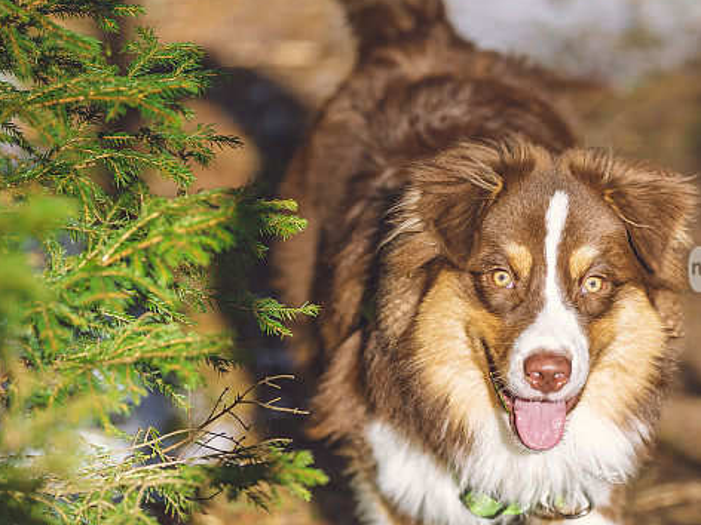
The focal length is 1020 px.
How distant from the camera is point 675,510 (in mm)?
4692

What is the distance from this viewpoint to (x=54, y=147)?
97.0 inches

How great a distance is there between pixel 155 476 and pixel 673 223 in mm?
1747

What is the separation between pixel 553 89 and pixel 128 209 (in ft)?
8.53

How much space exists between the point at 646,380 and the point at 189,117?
1636 mm

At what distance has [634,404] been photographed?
3.19m

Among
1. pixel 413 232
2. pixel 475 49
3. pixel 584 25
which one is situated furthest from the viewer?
pixel 584 25

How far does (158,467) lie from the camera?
2654 millimetres

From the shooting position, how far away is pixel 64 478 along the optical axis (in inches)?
101

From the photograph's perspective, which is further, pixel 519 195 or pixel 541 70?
pixel 541 70

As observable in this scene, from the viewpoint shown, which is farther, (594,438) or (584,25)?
(584,25)

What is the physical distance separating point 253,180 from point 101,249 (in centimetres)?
41

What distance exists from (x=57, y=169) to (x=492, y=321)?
129 cm

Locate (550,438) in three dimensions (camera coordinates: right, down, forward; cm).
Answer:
(59, 52, 298)

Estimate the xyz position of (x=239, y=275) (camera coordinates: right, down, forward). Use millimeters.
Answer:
(-276, 32, 2577)

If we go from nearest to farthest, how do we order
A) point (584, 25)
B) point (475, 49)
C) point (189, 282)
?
point (189, 282) < point (475, 49) < point (584, 25)

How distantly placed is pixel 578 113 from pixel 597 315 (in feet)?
16.8

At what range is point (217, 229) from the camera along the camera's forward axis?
2.30 metres

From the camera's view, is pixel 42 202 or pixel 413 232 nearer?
pixel 42 202

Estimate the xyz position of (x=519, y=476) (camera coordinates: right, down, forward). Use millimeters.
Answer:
(538, 686, 3217)

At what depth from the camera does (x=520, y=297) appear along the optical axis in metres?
2.95

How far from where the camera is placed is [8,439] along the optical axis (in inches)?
89.8

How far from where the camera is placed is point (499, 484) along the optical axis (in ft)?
10.6
